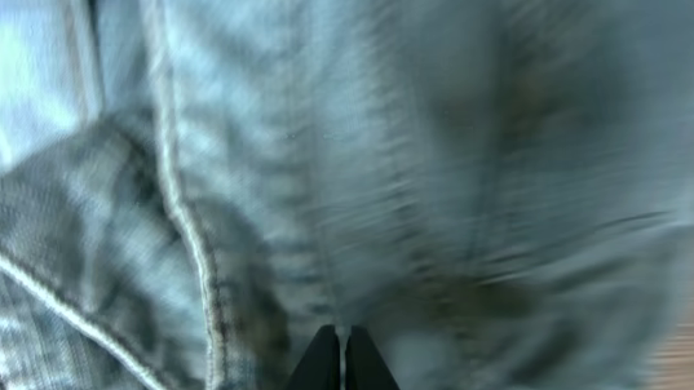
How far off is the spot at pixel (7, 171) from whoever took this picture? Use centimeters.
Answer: 15.3
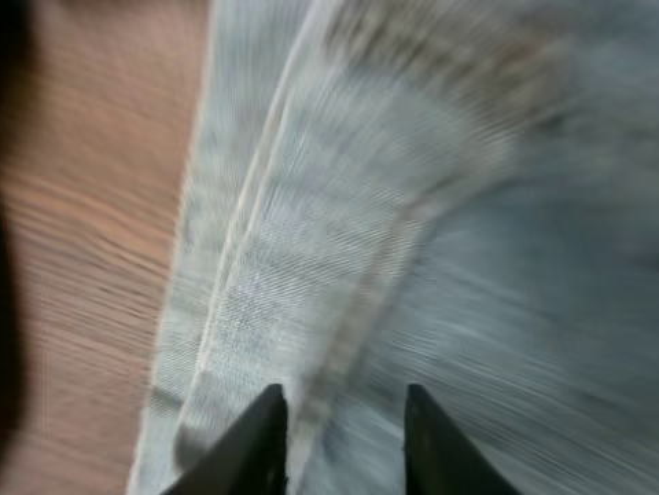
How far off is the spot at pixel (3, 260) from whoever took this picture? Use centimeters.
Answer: 12.4
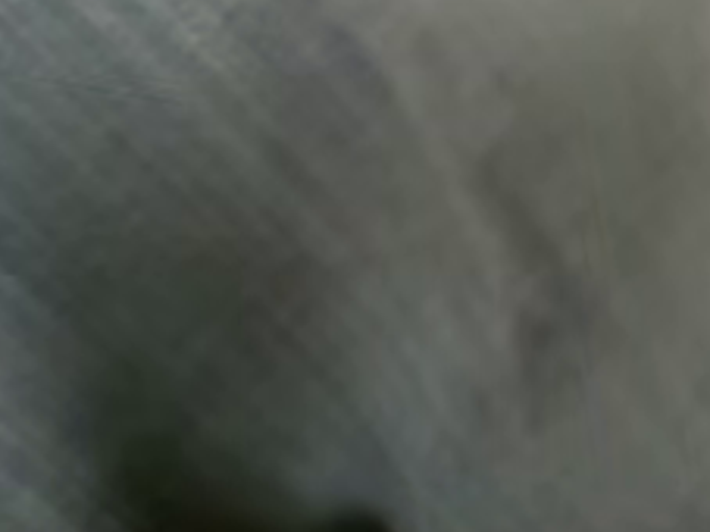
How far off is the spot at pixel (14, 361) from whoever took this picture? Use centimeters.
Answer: 8.1
